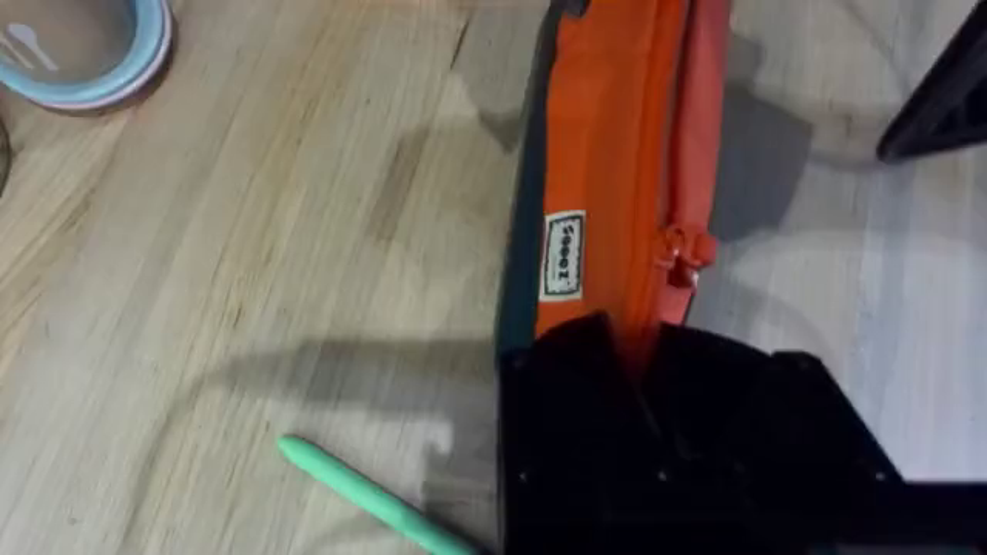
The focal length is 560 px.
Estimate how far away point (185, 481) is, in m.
0.23
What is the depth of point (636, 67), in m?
0.19
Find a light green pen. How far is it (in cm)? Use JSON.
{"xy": [327, 469], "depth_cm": 23.3}
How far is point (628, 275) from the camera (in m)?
0.18
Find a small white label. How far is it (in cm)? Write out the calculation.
Location: (563, 222)
Endpoints: (561, 301), (563, 212)
Apparent size = √((563 - 561)² + (301 - 212)²) = 89 px
Physical size ≈ 3.3 cm
Depth = focal length · physical size / apparent size = 560 · 3.3 / 89 = 20.8 cm
